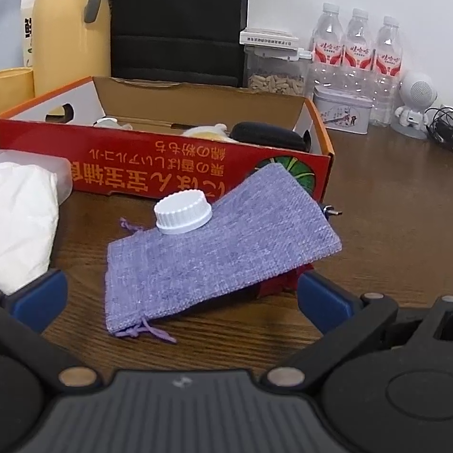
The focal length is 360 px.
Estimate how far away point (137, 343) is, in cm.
18.7
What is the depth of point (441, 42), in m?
0.55
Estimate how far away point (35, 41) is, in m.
0.52
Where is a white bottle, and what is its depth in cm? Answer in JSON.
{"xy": [327, 35], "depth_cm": 59.9}
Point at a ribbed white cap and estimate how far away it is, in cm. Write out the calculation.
Position in the image: (184, 212)
Endpoints: (156, 219), (209, 204)
Size in pixels = sqrt((209 - 156)**2 + (219 - 204)**2) = 55 px
Actual size ~ 3.8 cm
Depth = focal length * actual size / size in pixels = 360 * 3.8 / 55 = 24.9 cm
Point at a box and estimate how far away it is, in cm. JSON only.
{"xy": [147, 160], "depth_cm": 30.2}
